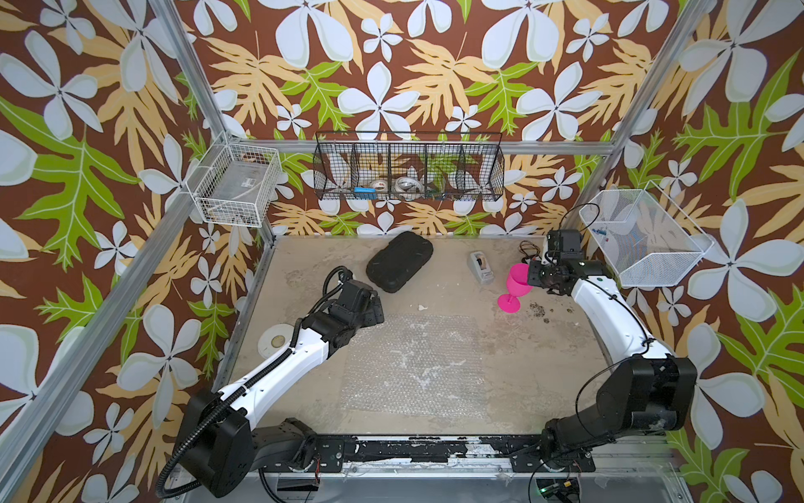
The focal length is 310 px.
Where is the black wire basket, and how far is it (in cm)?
(418, 166), 99.6 cm
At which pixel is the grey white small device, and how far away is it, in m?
(483, 270), 1.084 m
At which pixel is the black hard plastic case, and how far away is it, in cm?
(390, 269), 106.3 cm
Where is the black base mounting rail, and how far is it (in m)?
(522, 454), 0.754 m
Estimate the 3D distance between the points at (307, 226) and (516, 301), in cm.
84.1
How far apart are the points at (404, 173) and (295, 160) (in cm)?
36.3
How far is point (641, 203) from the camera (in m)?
0.867
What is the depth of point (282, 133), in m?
0.940
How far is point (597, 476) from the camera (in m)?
0.725
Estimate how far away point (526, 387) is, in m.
0.867
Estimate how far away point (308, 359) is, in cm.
52.5
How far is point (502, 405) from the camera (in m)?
0.837
